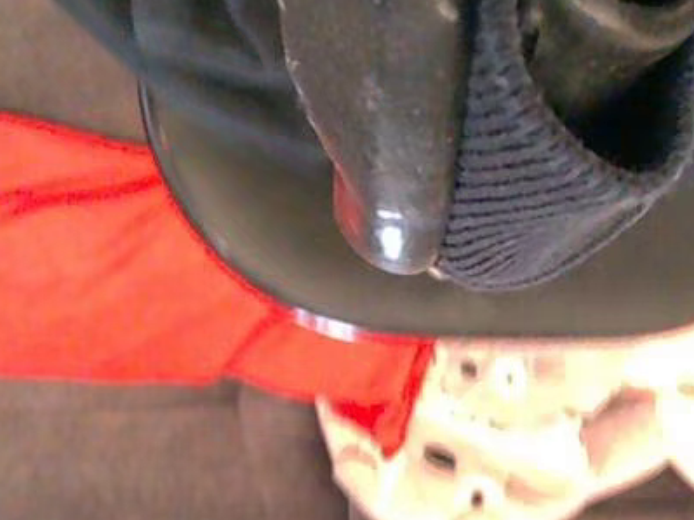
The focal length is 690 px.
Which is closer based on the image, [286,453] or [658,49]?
[658,49]

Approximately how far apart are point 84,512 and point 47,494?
4.8 centimetres

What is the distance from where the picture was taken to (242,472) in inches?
35.88

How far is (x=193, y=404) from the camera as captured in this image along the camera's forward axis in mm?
900

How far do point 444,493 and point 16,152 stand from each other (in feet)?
1.95

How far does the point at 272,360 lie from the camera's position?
80.9cm

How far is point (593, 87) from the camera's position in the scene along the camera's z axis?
0.212 feet

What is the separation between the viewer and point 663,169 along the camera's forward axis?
0.209ft

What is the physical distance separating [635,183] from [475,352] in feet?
2.48

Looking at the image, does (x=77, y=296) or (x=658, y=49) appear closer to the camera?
(x=658, y=49)

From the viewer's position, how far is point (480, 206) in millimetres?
69

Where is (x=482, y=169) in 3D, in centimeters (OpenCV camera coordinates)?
(1.3, -0.8, 6.5)

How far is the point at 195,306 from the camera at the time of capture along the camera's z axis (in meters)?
0.73

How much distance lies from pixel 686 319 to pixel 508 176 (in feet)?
1.26

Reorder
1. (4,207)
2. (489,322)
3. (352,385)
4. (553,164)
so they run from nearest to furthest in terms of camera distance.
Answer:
(553,164), (489,322), (4,207), (352,385)

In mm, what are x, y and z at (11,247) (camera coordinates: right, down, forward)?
(-297, -10, 659)

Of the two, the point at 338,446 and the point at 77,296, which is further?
the point at 338,446

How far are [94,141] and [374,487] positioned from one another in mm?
504

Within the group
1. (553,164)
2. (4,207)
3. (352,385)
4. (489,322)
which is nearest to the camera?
(553,164)

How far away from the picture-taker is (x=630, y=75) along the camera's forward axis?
6.5cm

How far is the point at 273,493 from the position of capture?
0.92 m

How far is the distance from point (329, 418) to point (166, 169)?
59.0 centimetres

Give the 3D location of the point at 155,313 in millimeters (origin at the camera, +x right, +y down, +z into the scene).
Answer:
(-192, 55, 731)
